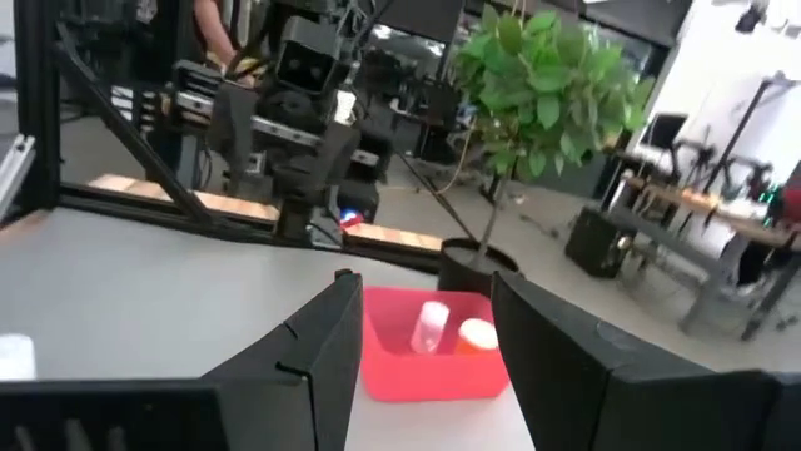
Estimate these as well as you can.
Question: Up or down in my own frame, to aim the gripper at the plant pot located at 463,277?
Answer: down

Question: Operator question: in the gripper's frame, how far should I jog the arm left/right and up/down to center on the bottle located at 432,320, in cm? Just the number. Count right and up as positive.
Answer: [2.8, -21.8]

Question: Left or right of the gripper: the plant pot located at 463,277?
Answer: right

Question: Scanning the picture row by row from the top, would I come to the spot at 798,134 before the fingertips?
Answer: yep

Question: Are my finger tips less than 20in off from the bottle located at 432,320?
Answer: yep

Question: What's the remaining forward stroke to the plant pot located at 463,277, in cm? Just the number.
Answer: 39.0

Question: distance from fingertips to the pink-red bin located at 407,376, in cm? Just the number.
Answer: 32.2

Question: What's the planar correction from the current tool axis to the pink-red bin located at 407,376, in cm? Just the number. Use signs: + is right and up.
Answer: [-0.3, -22.9]

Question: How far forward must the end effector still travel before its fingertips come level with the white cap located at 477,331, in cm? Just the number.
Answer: 29.1

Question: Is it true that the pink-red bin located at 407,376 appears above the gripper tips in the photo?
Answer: nope

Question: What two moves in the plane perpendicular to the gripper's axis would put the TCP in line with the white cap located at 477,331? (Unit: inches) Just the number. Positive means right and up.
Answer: [3.1, -8.7]

